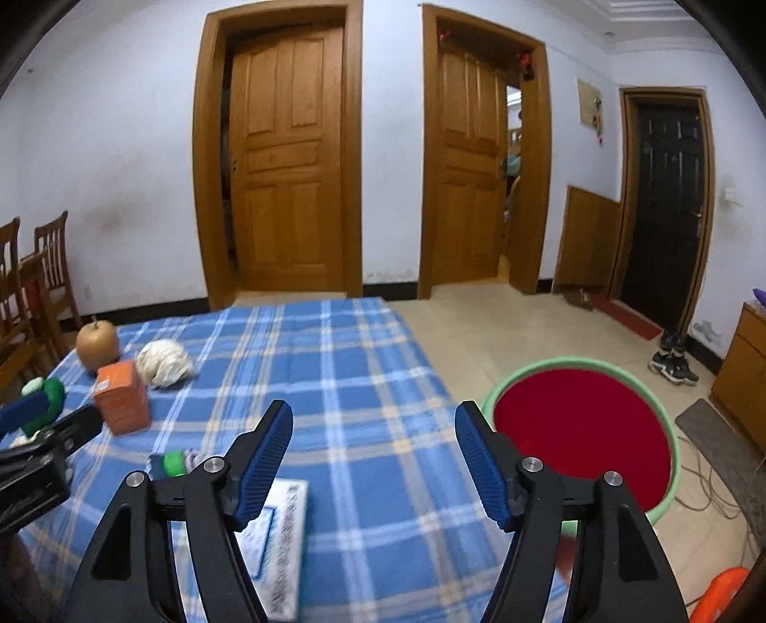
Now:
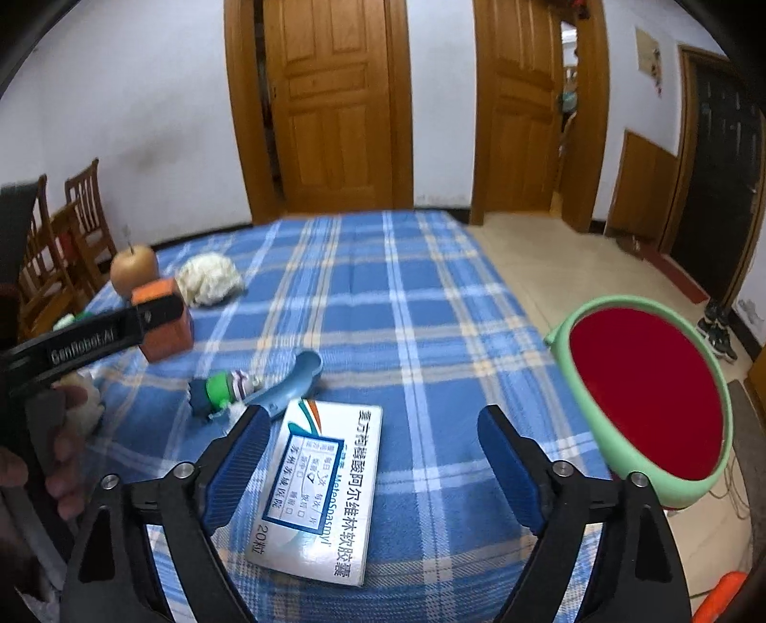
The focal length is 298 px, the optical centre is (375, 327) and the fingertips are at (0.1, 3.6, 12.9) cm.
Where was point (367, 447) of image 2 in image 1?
[295, 513]
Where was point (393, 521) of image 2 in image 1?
[321, 573]
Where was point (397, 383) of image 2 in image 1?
[324, 461]
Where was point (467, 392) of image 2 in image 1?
[386, 468]
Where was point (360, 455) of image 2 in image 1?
[290, 519]
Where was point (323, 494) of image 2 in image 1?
[259, 550]
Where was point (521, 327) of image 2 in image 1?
[440, 406]
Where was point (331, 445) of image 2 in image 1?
[266, 511]
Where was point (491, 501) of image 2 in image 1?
[410, 557]
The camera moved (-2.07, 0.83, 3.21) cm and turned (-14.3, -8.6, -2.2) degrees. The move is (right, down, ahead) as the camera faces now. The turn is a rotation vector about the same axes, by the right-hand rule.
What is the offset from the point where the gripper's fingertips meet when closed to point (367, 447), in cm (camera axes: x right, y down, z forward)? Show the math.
Same point in image 1: (295, 513)
Lens distortion: too large to triangulate
Depth by eye ≈ 12.7 cm
Right of the camera ≈ -0.4 cm
Down from the camera ≈ 5.4 cm
Offset = (right, down, depth) − fingertips = (-0.4, 5.4, 12.7) − (0.1, 3.6, 12.9) = (-0.5, 1.8, -0.2) cm
Between the fingers? maybe
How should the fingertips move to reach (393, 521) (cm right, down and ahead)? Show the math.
Same point in image 1: (321, 573)
Lens distortion: too large to triangulate
Depth by eye ≈ 11.4 cm
Right of the camera ≈ 0.8 cm
Down from the camera ≈ 8.8 cm
Offset = (right, down, depth) − fingertips = (0.8, 8.8, 11.4) − (0.1, 3.6, 12.9) = (0.7, 5.2, -1.5) cm
Between the fingers? no
